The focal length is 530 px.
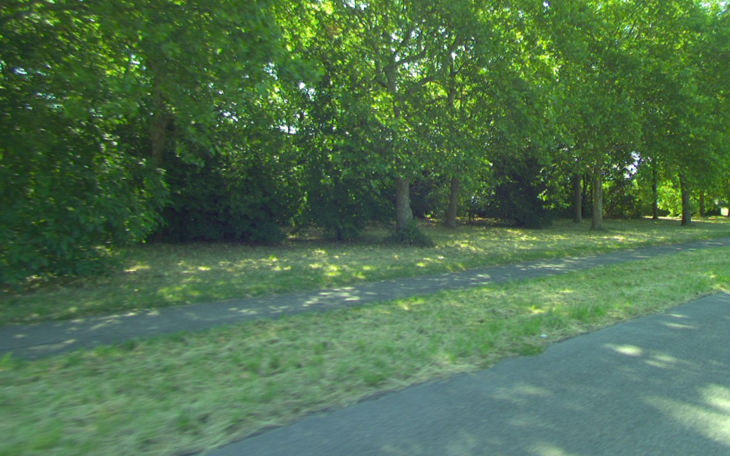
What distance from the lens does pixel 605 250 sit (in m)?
18.7

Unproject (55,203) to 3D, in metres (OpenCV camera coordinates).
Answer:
(-5.85, -0.46, 10.22)

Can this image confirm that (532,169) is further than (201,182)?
Yes

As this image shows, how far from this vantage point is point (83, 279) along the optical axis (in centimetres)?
1131

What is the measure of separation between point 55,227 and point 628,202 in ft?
175

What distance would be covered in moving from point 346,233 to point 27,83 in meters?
11.5

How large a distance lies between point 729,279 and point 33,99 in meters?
12.9

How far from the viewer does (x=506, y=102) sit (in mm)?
16224

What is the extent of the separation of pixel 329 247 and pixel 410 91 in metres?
5.86

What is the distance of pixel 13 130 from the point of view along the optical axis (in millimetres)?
11253

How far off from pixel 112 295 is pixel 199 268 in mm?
3307

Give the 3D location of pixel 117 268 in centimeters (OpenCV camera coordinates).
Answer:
(-604, 93, 1321)

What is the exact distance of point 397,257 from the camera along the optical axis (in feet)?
49.3

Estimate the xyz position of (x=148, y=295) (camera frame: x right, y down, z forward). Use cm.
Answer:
(-377, 113, 945)

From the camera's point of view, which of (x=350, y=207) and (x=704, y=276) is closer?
(x=704, y=276)

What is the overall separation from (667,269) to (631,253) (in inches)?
234

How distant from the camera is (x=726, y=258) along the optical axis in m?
14.3

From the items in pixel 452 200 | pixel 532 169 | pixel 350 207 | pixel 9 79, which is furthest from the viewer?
pixel 532 169

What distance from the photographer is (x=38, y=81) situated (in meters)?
9.46

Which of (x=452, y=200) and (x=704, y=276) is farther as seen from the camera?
(x=452, y=200)

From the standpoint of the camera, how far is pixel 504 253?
16.7 meters

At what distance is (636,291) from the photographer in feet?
27.1

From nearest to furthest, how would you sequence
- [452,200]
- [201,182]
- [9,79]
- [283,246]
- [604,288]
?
[604,288] < [9,79] < [201,182] < [283,246] < [452,200]
